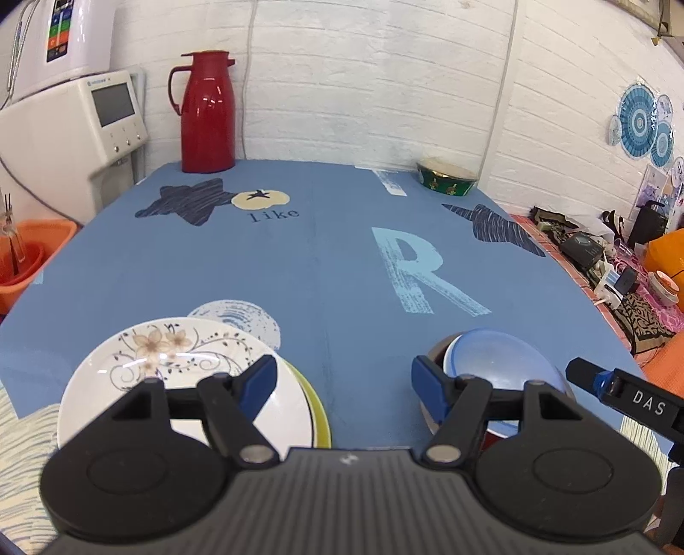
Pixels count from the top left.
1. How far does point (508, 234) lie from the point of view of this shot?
58.7 cm.
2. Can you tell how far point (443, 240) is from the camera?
51.2 cm.
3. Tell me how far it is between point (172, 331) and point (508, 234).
60.1 cm.
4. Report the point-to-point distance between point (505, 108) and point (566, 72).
28.1 cm.
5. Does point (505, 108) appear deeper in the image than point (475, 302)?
Yes.
